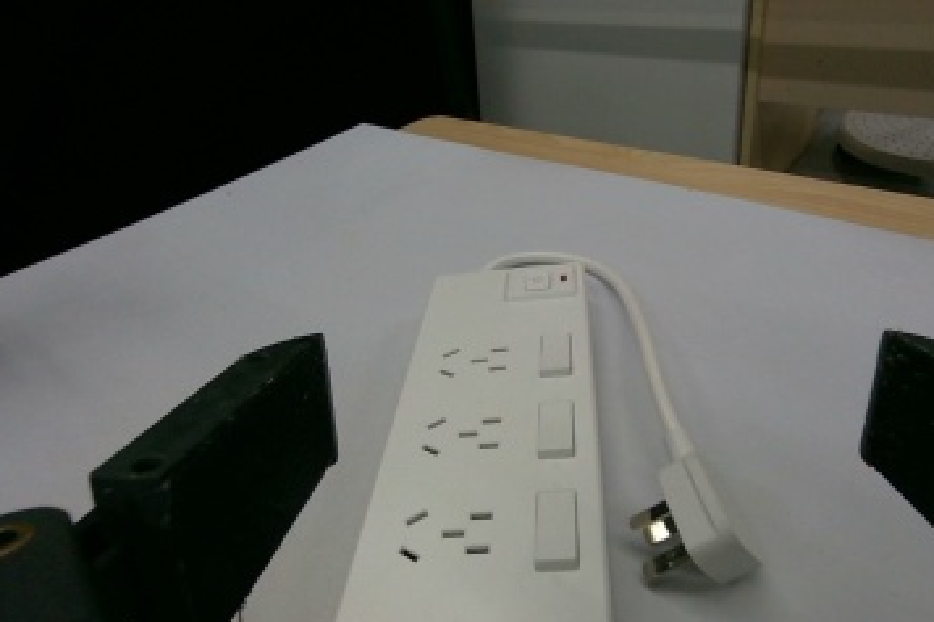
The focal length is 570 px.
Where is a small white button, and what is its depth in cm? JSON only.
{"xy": [557, 536], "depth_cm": 18.7}
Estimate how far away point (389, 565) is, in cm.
18.7
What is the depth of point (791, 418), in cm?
24.7
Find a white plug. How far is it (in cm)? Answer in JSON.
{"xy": [688, 518], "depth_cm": 18.1}
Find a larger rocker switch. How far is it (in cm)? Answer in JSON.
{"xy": [554, 342], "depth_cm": 26.5}
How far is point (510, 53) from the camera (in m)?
1.62
